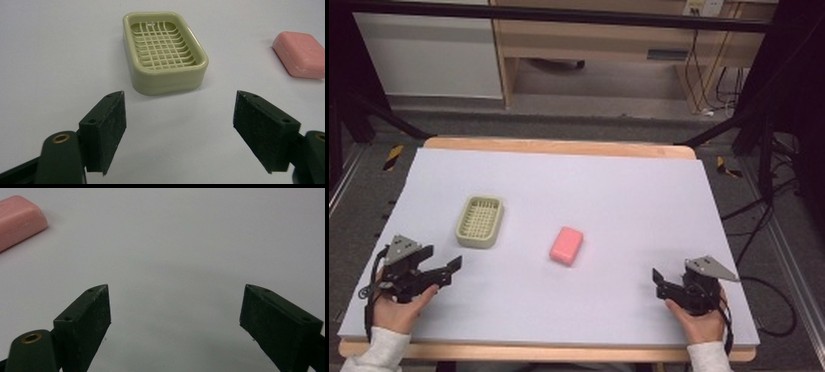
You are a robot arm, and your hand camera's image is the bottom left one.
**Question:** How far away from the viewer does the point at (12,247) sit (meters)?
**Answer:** About 0.191 meters.

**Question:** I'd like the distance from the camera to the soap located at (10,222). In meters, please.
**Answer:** About 0.180 meters.

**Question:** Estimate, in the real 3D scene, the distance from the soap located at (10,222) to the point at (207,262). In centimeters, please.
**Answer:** About 20.2 centimeters.

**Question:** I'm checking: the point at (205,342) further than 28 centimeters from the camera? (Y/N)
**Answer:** N.

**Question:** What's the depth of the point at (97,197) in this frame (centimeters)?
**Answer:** About 25.9 centimeters.

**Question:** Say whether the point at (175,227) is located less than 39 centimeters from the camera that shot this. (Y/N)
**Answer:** Y.

